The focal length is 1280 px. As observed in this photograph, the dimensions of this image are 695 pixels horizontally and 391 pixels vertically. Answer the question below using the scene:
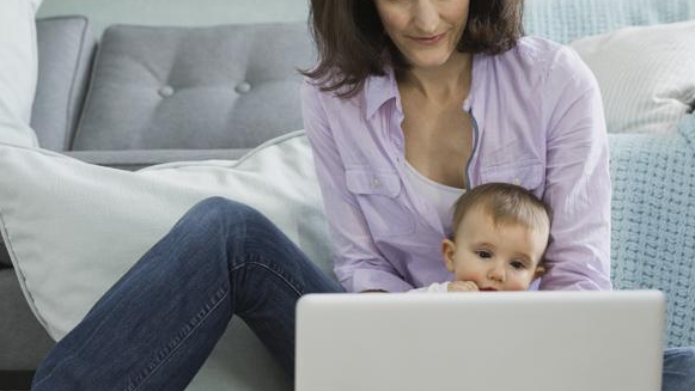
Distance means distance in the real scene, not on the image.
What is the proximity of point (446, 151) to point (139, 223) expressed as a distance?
0.45 m

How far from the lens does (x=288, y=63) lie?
2850 millimetres

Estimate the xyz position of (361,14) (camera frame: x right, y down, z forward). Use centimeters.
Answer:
(2, -24, 173)

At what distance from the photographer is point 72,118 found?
297 cm

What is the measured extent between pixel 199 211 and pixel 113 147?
1269 millimetres

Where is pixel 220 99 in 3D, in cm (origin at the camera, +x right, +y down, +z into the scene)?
(-27, -21, 279)

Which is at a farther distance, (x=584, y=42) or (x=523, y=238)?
(x=584, y=42)

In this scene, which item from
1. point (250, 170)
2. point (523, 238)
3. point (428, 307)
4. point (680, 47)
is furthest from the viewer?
point (680, 47)

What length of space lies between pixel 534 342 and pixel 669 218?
106 centimetres

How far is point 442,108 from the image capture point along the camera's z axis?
170 cm

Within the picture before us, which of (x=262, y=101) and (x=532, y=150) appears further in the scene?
(x=262, y=101)

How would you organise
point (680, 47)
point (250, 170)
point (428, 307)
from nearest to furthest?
1. point (428, 307)
2. point (250, 170)
3. point (680, 47)

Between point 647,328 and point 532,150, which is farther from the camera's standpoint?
point 532,150

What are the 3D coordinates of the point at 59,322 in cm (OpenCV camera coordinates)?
(-40, 18, 180)

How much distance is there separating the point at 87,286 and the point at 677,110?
118cm

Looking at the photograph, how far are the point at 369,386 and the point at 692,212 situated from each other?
111 cm

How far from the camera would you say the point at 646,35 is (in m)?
2.58

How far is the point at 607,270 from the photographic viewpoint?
1.53m

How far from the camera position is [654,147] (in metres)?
2.10

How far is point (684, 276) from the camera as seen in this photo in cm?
199

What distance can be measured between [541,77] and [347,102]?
0.84 ft

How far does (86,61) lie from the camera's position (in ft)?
10.0

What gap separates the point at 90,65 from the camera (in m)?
3.07
